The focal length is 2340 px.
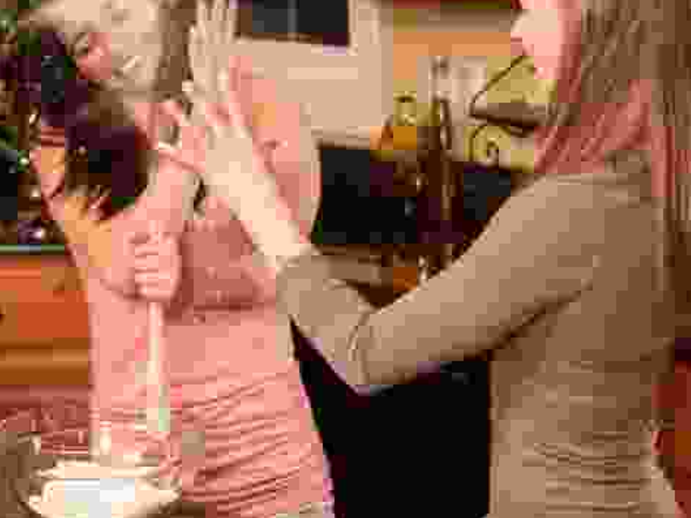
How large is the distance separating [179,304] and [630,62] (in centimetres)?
86

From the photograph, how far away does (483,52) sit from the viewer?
506 centimetres

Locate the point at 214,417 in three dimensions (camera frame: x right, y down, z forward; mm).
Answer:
(-172, 209, 3087)

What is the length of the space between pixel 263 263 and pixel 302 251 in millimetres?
571

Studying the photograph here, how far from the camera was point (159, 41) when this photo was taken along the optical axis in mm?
3028

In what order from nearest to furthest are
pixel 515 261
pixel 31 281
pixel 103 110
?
pixel 515 261, pixel 103 110, pixel 31 281

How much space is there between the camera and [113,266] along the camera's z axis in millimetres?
3083

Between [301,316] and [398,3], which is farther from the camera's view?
[398,3]

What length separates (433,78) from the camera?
512 cm

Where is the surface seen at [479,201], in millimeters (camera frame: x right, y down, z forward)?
(281, -121, 4946)

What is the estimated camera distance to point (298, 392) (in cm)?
314

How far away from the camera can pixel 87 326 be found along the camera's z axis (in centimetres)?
508

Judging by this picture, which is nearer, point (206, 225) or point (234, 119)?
point (234, 119)

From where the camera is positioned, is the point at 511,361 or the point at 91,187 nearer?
the point at 511,361

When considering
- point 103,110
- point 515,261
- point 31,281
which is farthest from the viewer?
point 31,281

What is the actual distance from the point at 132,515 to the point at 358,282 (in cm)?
201

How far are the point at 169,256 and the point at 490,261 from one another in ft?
2.27

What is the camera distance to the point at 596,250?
2.44m

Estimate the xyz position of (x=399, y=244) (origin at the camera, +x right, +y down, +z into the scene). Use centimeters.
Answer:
(11, -3, 486)

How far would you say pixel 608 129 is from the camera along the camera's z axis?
246 cm

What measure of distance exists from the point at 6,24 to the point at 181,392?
2739 mm

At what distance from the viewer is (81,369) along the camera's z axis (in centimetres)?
508

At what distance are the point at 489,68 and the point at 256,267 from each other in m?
2.03
